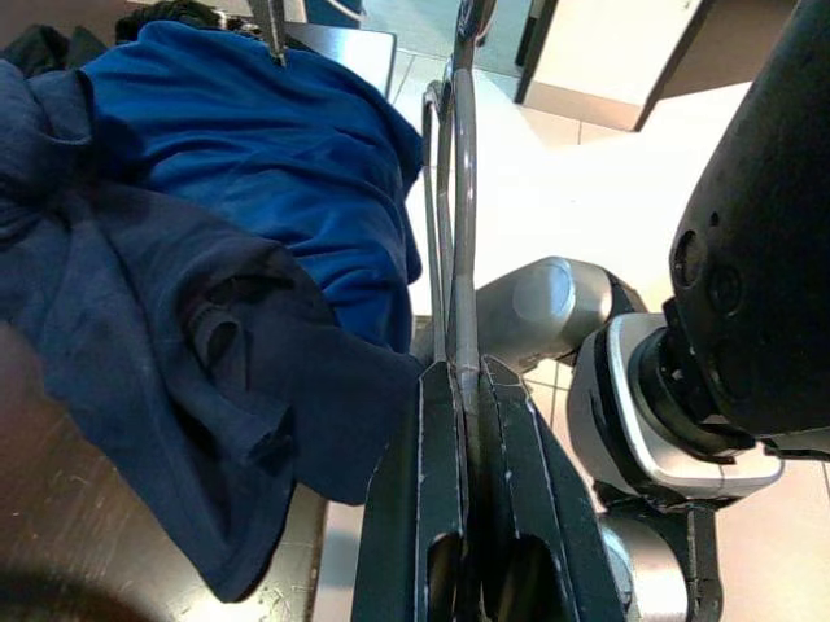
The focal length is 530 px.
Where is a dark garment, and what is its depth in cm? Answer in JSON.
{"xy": [197, 355], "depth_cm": 24.7}
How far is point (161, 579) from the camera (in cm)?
25.7
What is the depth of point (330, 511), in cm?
27.5
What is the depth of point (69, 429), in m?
0.291
